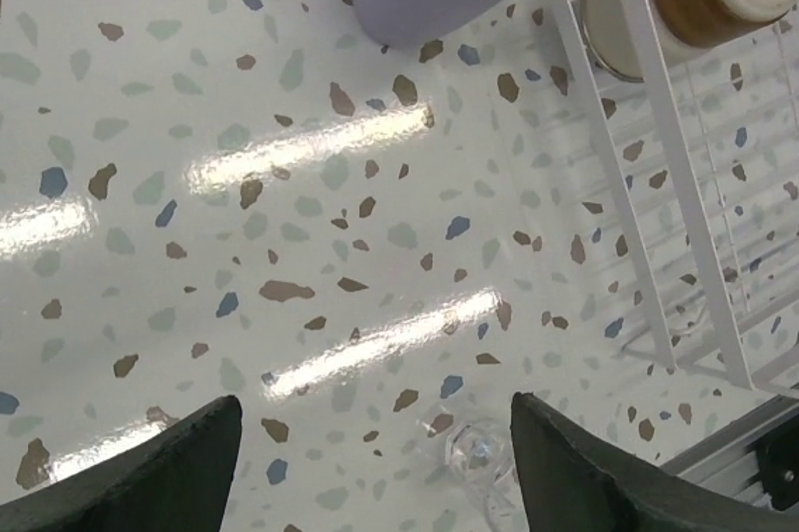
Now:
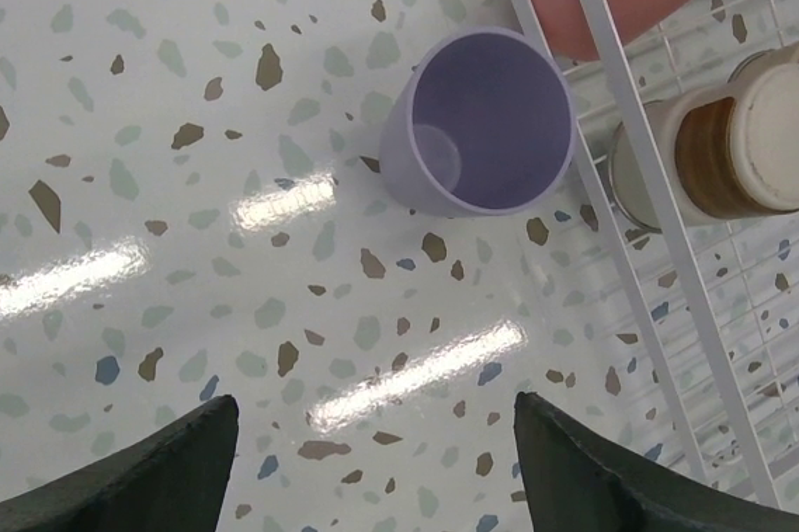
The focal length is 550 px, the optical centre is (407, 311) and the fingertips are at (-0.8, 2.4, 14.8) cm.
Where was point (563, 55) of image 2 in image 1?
out of view
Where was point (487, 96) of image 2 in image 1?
out of view
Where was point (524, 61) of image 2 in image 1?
out of view
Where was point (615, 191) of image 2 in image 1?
[589, 42]
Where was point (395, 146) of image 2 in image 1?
out of view
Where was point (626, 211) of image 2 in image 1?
[602, 59]
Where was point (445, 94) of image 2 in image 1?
out of view
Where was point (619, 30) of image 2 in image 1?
out of view
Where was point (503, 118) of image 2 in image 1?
out of view
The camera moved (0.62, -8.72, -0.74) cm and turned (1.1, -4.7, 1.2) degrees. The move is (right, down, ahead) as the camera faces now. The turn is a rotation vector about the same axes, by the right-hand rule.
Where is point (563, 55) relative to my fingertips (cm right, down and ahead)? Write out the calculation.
Same point in image 1: out of view, so can't triangulate
Depth ≈ 29.7 cm
Right of the camera ≈ 8.5 cm
Down from the camera ≈ -14.0 cm
From the fingertips = (right, down, depth) - fingertips = (8.5, -14.0, 29.7) - (-0.8, 2.4, 14.8) = (9.3, -16.4, 14.9) cm
Between the fingers? no
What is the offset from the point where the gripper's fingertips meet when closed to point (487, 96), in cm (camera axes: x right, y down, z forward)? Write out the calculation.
Same point in image 1: out of view, so can't triangulate
Depth ≈ 27.0 cm
Right of the camera ≈ 4.0 cm
Down from the camera ≈ -10.7 cm
From the fingertips = (right, down, depth) - fingertips = (4.0, -10.7, 27.0) - (-0.8, 2.4, 14.8) = (4.8, -13.1, 12.2) cm
Between the fingers? no
